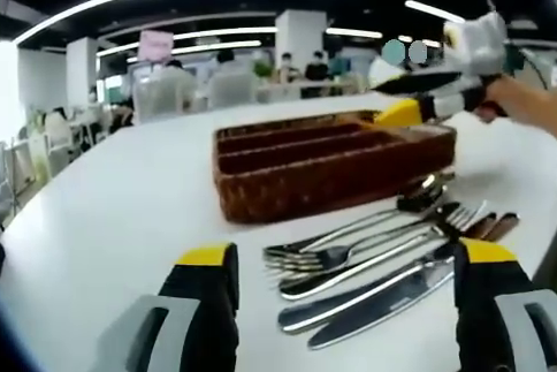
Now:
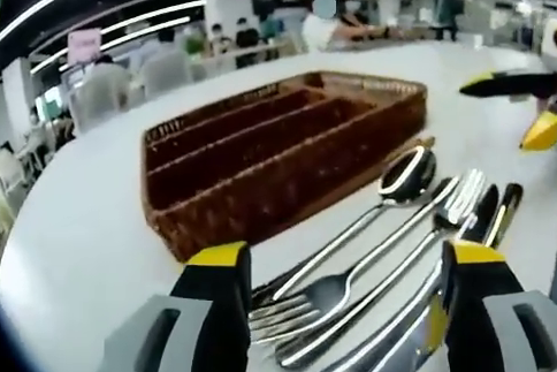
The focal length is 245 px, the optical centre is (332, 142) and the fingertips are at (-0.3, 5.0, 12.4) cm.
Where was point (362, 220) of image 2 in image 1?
[376, 217]
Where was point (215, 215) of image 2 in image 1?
[267, 190]
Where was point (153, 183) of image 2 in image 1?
[222, 161]
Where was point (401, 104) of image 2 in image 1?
[429, 141]
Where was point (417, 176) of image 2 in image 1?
[427, 193]
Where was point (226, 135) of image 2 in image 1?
[285, 143]
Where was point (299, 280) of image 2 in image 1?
[316, 246]
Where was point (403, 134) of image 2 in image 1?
[429, 166]
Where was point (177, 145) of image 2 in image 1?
[244, 143]
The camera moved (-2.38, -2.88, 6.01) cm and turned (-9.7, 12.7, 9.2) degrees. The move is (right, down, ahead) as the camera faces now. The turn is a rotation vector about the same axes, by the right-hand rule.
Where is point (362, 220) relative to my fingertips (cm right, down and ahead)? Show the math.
Same point in image 1: (376, 217)
Lens distortion: small
Without the rotation = (376, 217) rotated by (9.7, -12.7, -9.2) degrees = (328, 169)
Parallax in y = 169 - 220 = -51 px
Pixels from centre = 169 - 142 = 27 px
Depth = (focal length × move down - pixels from centre × move ahead) / parallax = (245 × (-2.88) - 27 × 6.01) / (-51) = (-705.6 - 162.27) / (-51) = -867.87 / (-51) = 17.0 cm
Right of the camera ≈ 2.2 cm
Down from the camera ≈ 5.6 cm
Offset = (right, down, depth) - fingertips = (2.2, 5.6, 17.0) - (-0.3, 5.0, 12.4) = (2.5, 0.6, 4.6) cm
Between the fingers? no
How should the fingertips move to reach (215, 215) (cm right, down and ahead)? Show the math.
Same point in image 1: (267, 190)
Lens distortion: too large to triangulate
Estimated depth ≈ 14.8 cm
Right of the camera ≈ -7.9 cm
Down from the camera ≈ 5.0 cm
Offset = (right, down, depth) - fingertips = (-7.9, 5.0, 14.8) - (-0.3, 5.0, 12.4) = (-7.6, 0.0, 2.4) cm
Between the fingers? no
